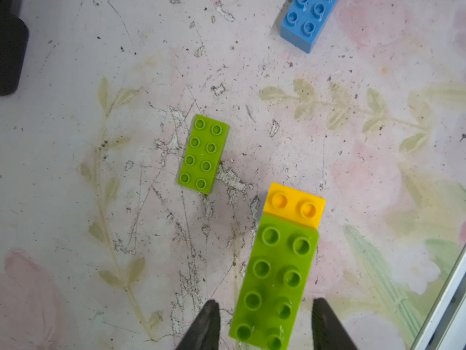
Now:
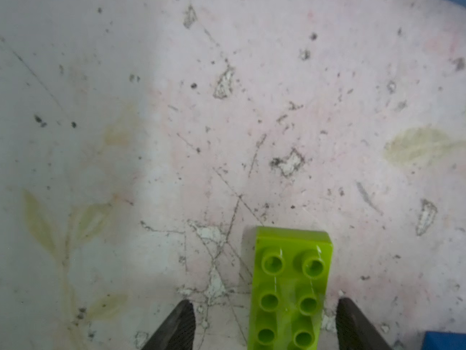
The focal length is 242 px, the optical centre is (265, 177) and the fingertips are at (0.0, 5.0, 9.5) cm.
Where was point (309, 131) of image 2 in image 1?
[229, 78]
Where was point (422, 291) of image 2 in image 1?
[270, 168]
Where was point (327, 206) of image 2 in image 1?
[231, 113]
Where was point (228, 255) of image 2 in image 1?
[183, 128]
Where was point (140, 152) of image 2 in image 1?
[158, 71]
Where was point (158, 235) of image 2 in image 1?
[154, 110]
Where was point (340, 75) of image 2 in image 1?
[244, 58]
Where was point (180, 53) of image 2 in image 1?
[185, 36]
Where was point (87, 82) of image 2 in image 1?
[146, 38]
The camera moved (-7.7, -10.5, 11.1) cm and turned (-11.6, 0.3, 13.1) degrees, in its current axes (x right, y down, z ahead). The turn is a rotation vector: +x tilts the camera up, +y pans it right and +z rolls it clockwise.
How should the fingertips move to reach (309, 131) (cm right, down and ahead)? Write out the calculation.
In image 1: (229, 78)
Lens distortion: small
Without the rotation = (229, 78) rotated by (11.6, -0.3, -13.1) degrees = (194, 28)
Shift in x = 194 - 309 = -115 px
Pixels from centre = 194 - 265 = -71 px
Depth = (focal length * move right - pixels from centre * move ahead) / shift = (242 * (-7.7) - (-71) * 11.1) / (-115) = (-1863.4 - (-788.1)) / (-115) = -1075.3 / (-115) = 9.4 cm
Right of the camera ~ 1.7 cm
Down from the camera ~ -1.6 cm
From the fingertips = (right, down, depth) - fingertips = (1.7, -1.6, 9.4) - (0.0, 5.0, 9.5) = (1.7, -6.6, -0.1) cm
Is that point where the fingertips would close? no
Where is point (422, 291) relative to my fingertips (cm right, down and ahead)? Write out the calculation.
In image 1: (270, 168)
Lens distortion: small
Without the rotation = (270, 168) rotated by (11.6, -0.3, -13.1) degrees = (261, 118)
Shift in y = 118 - 291 = -173 px
Pixels from centre = 118 - 177 = -59 px
Depth = (focal length * move down - pixels from centre * move ahead) / shift = (242 * (-10.5) - (-59) * 11.1) / (-173) = (-2541 - (-654.9)) / (-173) = -1886.1 / (-173) = 10.9 cm
Right of the camera ~ 7.1 cm
Down from the camera ~ 4.8 cm
From the fingertips = (right, down, depth) - fingertips = (7.1, 4.8, 10.9) - (0.0, 5.0, 9.5) = (7.1, -0.2, 1.4) cm
Is that point where the fingertips would close? no
